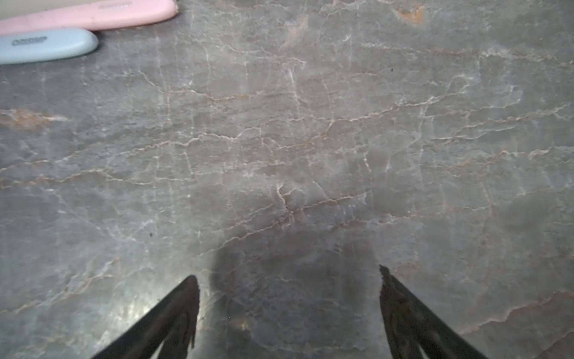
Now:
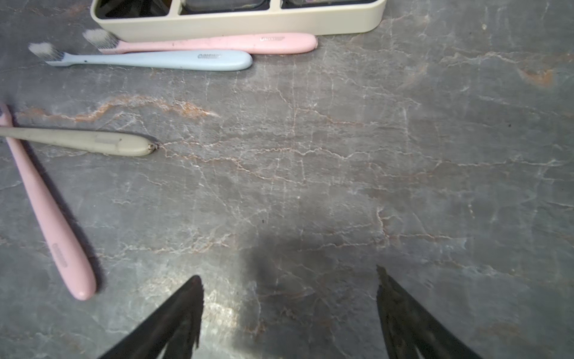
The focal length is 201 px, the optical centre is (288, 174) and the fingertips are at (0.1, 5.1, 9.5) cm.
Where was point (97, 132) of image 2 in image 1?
out of view
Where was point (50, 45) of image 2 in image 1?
out of view
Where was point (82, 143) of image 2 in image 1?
out of view
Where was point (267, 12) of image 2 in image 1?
out of view
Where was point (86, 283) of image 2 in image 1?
out of view
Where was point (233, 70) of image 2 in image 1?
[75, 56]
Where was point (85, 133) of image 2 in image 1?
out of view
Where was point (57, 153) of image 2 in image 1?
out of view
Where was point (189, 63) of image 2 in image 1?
[3, 55]
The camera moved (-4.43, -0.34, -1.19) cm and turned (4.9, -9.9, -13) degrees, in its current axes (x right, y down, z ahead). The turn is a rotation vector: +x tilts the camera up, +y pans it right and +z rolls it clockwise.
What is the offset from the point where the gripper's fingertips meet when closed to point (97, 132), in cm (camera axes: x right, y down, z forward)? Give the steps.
In image 1: out of view, so can't triangulate
Depth ≈ 14.9 cm
Right of the camera ≈ -14.2 cm
Down from the camera ≈ -2.9 cm
From the fingertips = (right, down, depth) - fingertips = (-14.2, -2.9, 14.9) - (0.1, 5.1, 9.5) = (-14.3, -8.0, 5.4) cm
If I closed now, would that point be between the fingertips? no
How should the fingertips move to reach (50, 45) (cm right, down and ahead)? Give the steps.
In image 1: out of view, so can't triangulate
Depth ≈ 16.6 cm
Right of the camera ≈ -19.7 cm
Down from the camera ≈ -9.9 cm
From the fingertips = (right, down, depth) - fingertips = (-19.7, -9.9, 16.6) - (0.1, 5.1, 9.5) = (-19.8, -15.0, 7.1) cm
If I closed now, would that point be between the fingertips? no
